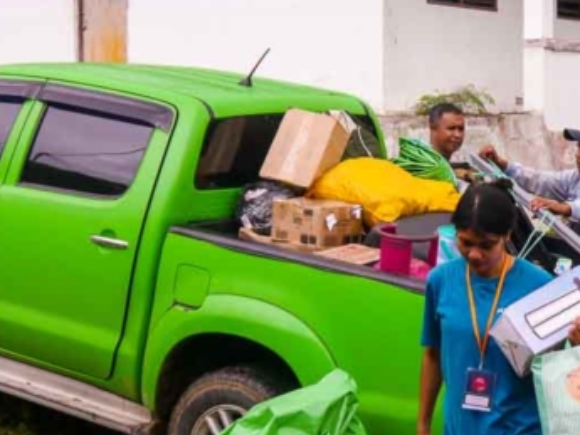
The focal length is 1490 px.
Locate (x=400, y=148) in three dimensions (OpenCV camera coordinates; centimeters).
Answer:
(54, -33, 727)

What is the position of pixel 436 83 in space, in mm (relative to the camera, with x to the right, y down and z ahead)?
(1436, -1320, 14746)

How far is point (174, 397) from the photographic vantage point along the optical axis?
6.44 meters

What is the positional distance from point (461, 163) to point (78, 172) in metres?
2.10

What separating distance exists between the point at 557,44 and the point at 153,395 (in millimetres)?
8801

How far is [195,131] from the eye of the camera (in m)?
6.46

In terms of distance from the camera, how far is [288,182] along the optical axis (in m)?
6.66

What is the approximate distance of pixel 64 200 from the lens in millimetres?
6619

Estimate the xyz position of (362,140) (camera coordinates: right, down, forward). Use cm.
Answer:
(35, -38, 727)

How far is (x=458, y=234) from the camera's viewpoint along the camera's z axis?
4.62 m

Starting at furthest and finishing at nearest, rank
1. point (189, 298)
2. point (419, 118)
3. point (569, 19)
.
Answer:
1. point (569, 19)
2. point (419, 118)
3. point (189, 298)

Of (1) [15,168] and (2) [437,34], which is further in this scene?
(2) [437,34]

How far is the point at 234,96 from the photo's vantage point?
22.4 ft

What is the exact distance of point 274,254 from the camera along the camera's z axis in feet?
19.7

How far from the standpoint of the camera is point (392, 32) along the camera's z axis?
14.1 meters

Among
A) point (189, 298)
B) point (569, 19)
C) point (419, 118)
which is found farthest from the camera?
point (569, 19)

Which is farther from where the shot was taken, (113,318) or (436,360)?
(113,318)

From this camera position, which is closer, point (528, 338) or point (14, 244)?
point (528, 338)

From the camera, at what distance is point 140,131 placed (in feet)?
21.6

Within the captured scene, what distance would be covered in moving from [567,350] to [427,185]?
7.61 ft

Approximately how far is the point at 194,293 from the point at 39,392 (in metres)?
1.01

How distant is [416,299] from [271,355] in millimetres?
872

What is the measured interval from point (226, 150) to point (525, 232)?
4.58ft
